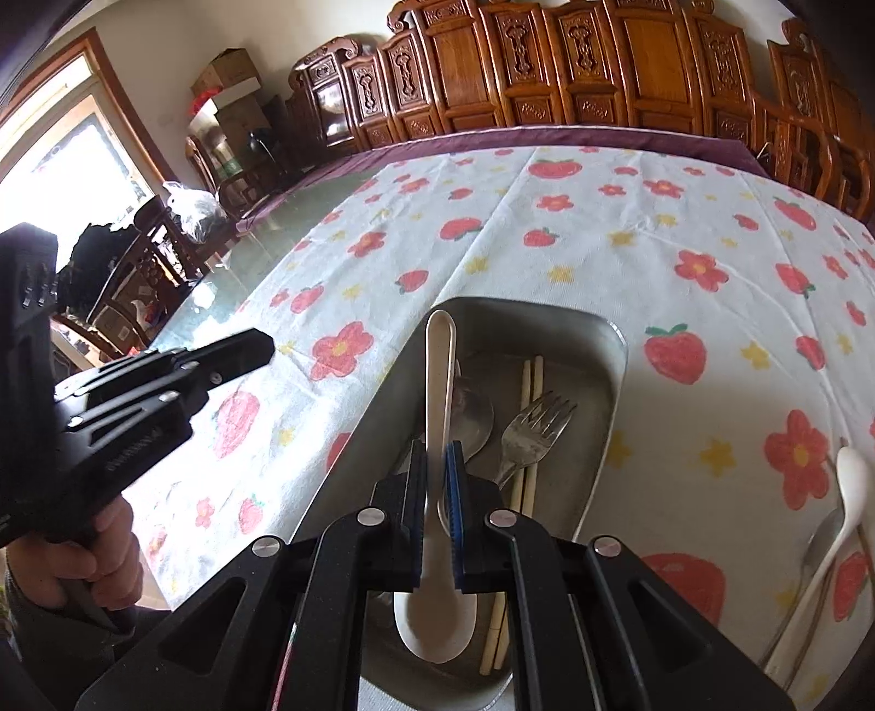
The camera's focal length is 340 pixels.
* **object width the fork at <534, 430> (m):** 0.027
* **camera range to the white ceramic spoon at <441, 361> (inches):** 5.7
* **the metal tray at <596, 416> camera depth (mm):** 188
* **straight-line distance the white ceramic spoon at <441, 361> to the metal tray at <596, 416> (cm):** 11.0
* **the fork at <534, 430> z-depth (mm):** 179
